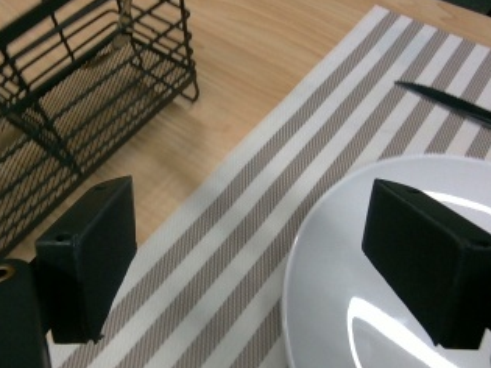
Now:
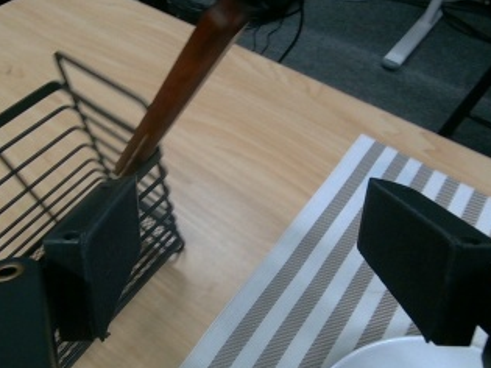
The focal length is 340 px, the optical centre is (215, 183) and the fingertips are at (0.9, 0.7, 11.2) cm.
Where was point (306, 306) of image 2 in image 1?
[316, 147]
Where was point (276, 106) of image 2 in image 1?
out of view
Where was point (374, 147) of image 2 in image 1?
[388, 16]
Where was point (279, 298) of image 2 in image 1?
[290, 139]
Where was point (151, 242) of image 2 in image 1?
[160, 88]
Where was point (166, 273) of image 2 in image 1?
[180, 119]
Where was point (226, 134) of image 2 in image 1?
[238, 9]
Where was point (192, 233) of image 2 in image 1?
[205, 87]
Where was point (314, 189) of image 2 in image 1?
[326, 51]
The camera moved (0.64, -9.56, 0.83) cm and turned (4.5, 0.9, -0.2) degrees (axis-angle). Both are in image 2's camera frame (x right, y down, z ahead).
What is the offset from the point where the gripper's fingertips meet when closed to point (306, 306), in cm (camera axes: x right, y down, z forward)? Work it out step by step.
In image 1: (316, 147)
Lens distortion: small
With the camera's turn undone = (316, 147) rotated by (-4.5, -0.9, 0.2) degrees = (310, 174)
Disparity in y = 174 − 306 = -132 px
Pixels from centre = 174 − 183 = -9 px
Depth = (focal length × move down − pixels from centre × move ahead) / disparity = (340 × (-9.56) − (-9) × 0.83) / (-132) = (-3250.4 − (-7.47)) / (-132) = -3242.93 / (-132) = 24.6 cm
Right of the camera = (x − centre x) × depth / focal length = (306 − 215) × 24.6 / 340 = 6.6 cm
Down from the camera = (y − centre y) × depth / focal length = (306 − 183) × 24.6 / 340 = 8.9 cm
From the fingertips = (right, down, depth) − fingertips = (6.6, 8.9, 24.6) − (0.9, 0.7, 11.2) = (5.7, 8.2, 13.4) cm
If I closed now, would that point be between the fingertips? no
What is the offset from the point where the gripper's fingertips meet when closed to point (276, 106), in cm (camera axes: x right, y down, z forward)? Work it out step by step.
In image 1: out of view, so can't triangulate
Depth by eye ≈ 35.1 cm
Right of the camera = (x − centre x) × depth / focal length = (276 − 215) × 35.1 / 340 = 6.3 cm
Down from the camera = (y − centre y) × depth / focal length = (106 − 183) × 35.1 / 340 = -7.9 cm
From the fingertips = (right, down, depth) − fingertips = (6.3, -7.9, 35.1) − (0.9, 0.7, 11.2) = (5.4, -8.6, 23.9) cm
If I closed now, would that point be between the fingertips? no
